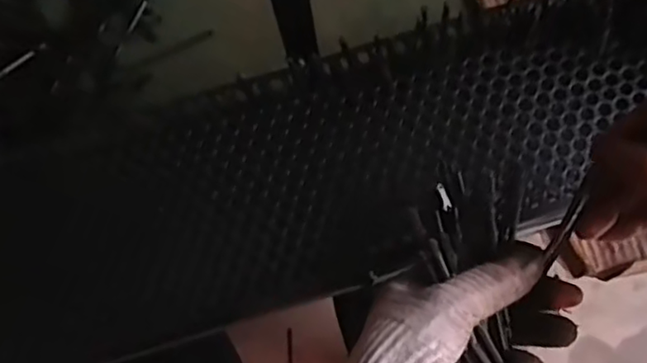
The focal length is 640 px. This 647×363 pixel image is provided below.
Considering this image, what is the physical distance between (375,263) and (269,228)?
0.069 meters

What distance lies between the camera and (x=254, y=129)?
0.410m

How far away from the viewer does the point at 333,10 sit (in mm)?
520

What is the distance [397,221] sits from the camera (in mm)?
385

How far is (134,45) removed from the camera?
1.693 ft

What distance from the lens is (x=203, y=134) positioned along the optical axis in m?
0.413

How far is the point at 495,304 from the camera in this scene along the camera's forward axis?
31.8 cm

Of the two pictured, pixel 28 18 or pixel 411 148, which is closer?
pixel 411 148

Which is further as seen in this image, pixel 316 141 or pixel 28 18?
pixel 28 18

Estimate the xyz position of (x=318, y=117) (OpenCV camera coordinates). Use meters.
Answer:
(-0.002, -0.040, 0.410)

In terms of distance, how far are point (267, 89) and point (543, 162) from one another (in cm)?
17.9

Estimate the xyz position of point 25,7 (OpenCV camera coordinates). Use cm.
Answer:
(-22.9, -13.3, 52.8)

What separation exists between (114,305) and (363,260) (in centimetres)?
17.0

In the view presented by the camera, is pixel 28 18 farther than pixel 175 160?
Yes

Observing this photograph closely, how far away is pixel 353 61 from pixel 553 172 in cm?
14.4

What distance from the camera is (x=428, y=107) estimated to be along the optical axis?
1.328 feet

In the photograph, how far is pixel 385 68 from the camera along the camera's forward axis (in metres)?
0.411

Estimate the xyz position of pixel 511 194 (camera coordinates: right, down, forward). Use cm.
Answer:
(11.7, 0.8, 38.6)

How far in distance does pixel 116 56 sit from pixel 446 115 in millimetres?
266

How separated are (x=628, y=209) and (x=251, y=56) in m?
0.313

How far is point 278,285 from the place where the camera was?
1.285ft
